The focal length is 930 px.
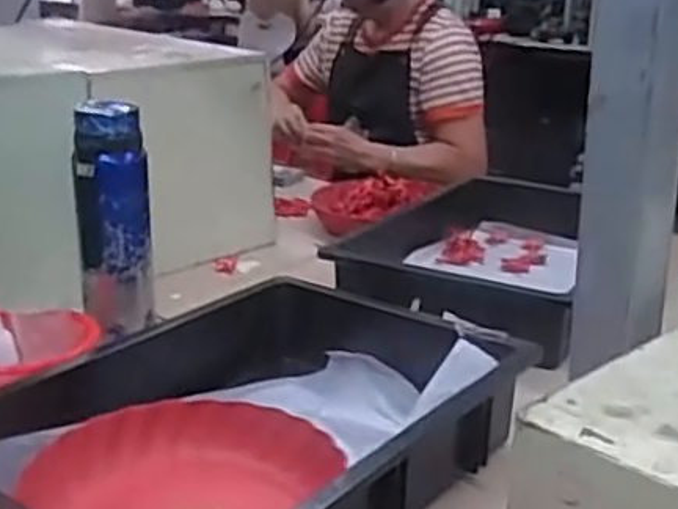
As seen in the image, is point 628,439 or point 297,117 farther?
point 297,117

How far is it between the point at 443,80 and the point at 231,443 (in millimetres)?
1141

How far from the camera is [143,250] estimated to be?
3.378 ft

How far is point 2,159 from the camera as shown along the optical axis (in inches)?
40.12

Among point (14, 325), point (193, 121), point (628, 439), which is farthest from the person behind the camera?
point (193, 121)

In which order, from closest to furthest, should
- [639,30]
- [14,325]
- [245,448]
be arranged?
[639,30]
[245,448]
[14,325]

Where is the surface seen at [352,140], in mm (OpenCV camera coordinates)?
(26, -220, 1790)

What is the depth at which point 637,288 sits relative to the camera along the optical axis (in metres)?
0.402

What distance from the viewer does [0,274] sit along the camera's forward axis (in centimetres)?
102.7

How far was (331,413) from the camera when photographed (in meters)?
0.885

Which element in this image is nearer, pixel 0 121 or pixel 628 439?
pixel 628 439

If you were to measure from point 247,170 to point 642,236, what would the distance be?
0.990 metres

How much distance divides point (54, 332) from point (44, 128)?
253 mm

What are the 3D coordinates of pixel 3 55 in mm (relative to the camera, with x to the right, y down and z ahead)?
(-575, -341, 1588)

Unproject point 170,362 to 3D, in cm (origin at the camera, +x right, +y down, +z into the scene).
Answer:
(-18.6, 11.8, 102.0)

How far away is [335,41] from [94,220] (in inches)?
44.84

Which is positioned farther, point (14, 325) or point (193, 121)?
point (193, 121)

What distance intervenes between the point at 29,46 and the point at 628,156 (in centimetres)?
144.3

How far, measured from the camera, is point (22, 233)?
3.434 ft

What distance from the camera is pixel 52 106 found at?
3.517 feet

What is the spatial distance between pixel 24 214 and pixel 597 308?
2.622 feet

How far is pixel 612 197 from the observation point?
0.391 m

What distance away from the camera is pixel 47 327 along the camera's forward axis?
95.2 cm
